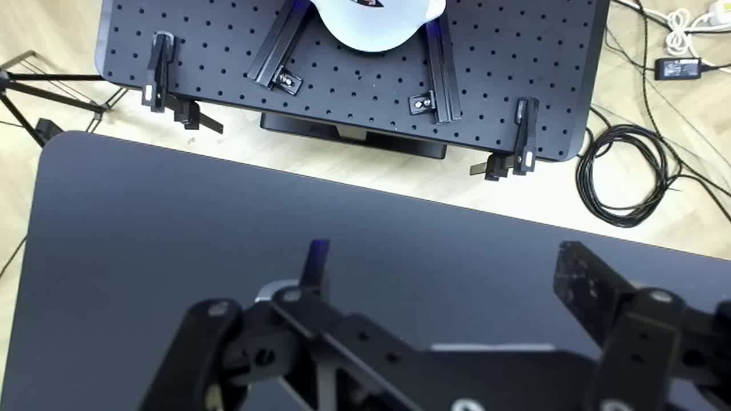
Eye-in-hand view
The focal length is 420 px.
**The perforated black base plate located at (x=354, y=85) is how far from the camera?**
0.60 metres

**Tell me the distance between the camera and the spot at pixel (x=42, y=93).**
1.25 metres

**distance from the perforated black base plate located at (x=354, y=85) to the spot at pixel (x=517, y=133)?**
0.24 metres

